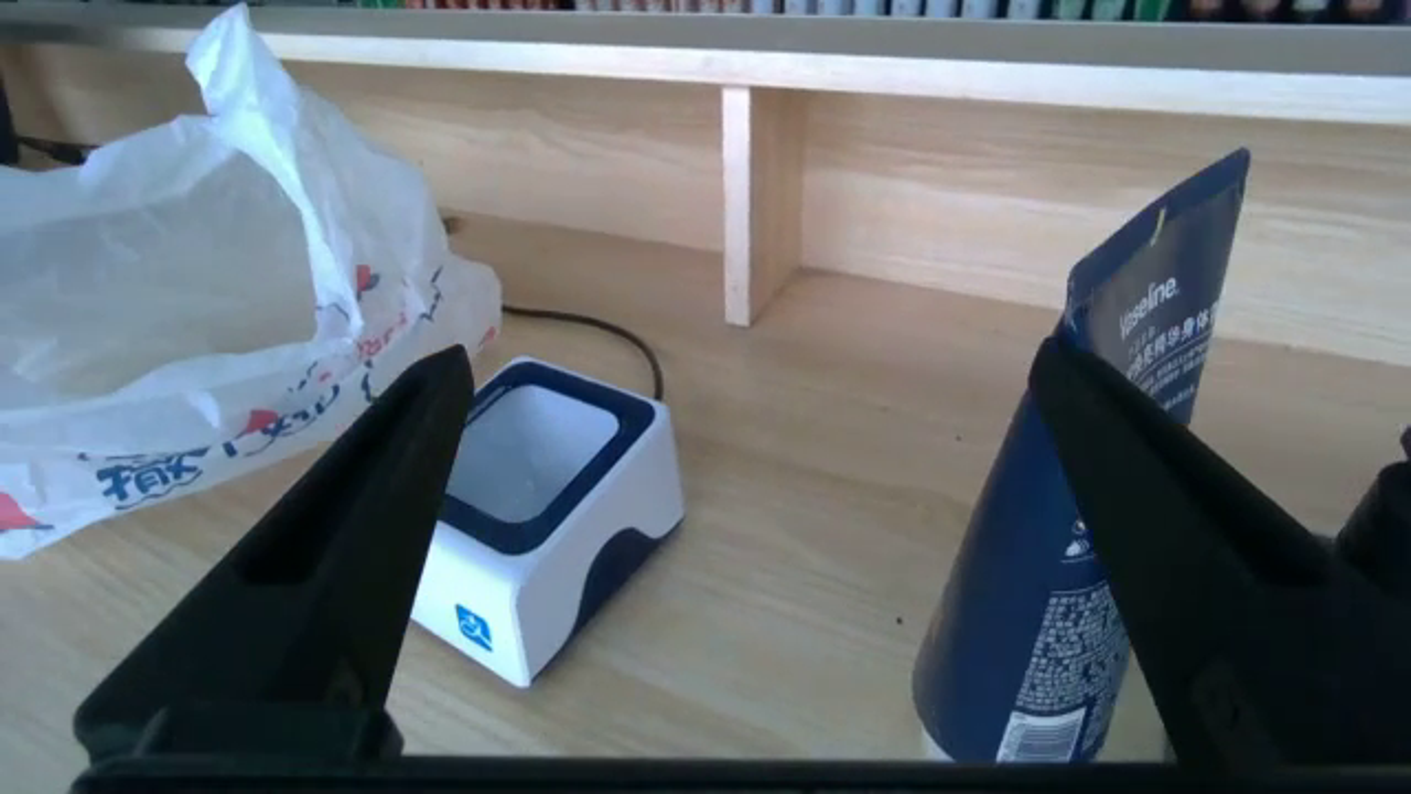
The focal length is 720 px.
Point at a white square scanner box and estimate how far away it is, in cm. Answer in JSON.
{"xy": [565, 503], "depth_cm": 26.5}
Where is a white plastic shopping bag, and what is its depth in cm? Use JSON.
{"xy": [237, 279], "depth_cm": 48.4}
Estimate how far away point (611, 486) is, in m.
0.27
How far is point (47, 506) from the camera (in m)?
0.30
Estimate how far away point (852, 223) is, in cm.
51.4
